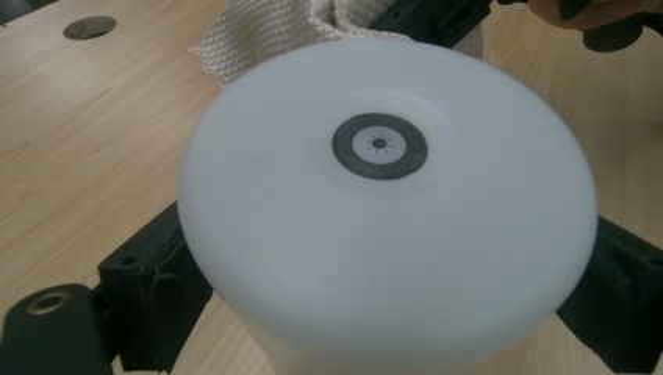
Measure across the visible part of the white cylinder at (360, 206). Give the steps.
Real span ≈ 7.3 cm
Edge pixels: (179, 209), (596, 203)
Apparent span = √((596 − 179)² + (209 − 203)²) = 417 px
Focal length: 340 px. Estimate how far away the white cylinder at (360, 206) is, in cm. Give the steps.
Depth = focal length × real span ÷ apparent span = 340 × 7.3 ÷ 417 = 6.0 cm
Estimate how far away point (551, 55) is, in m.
0.302
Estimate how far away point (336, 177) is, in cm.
5.9
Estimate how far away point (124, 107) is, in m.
0.265
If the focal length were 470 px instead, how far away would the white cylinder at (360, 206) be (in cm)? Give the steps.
Depth = focal length × real span ÷ apparent span = 470 × 7.3 ÷ 417 = 8.2 cm
